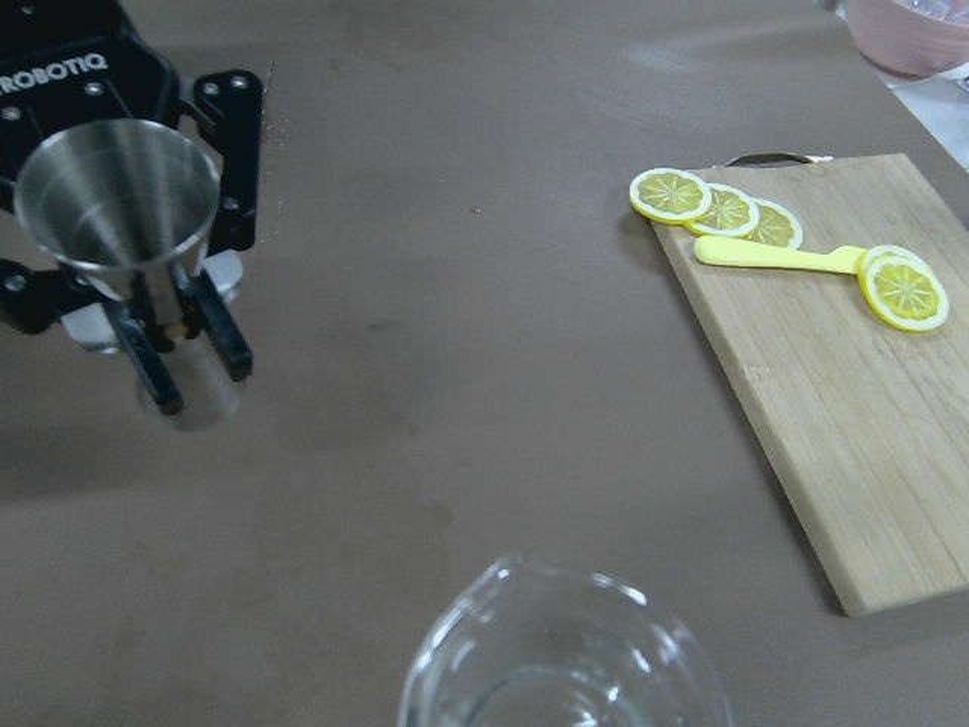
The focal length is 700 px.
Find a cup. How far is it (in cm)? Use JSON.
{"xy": [542, 644], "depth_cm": 33.1}
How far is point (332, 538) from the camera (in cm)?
36.0
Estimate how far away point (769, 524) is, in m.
0.390
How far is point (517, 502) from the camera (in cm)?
38.2
